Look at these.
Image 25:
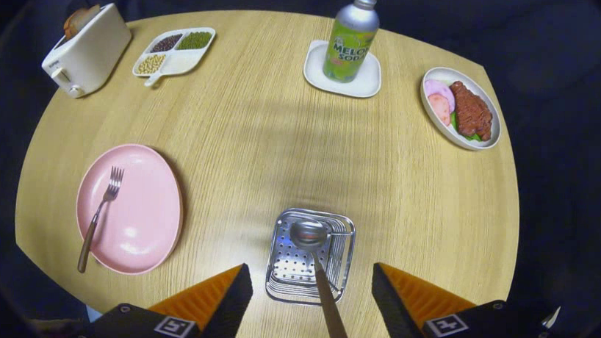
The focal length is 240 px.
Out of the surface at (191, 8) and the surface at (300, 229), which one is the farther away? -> the surface at (191, 8)
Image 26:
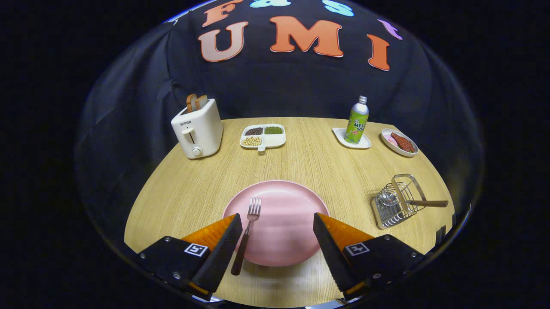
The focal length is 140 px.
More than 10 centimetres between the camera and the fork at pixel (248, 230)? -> yes
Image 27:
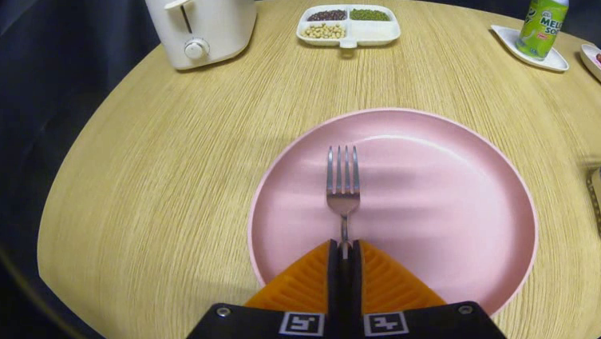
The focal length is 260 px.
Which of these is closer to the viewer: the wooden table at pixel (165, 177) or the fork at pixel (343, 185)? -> the fork
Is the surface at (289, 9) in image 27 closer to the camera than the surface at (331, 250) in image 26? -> no
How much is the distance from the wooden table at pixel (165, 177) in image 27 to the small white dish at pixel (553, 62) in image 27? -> 60.9 centimetres
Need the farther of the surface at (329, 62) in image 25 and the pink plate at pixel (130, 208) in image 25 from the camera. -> the surface at (329, 62) in image 25
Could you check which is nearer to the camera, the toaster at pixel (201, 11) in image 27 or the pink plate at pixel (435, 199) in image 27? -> the pink plate
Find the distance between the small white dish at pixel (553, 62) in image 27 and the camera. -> 25.4 centimetres
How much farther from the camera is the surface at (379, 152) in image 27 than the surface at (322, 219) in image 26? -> 8.6 centimetres
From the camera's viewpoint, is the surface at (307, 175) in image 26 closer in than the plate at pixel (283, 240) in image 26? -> no
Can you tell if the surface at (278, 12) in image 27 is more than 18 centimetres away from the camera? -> yes
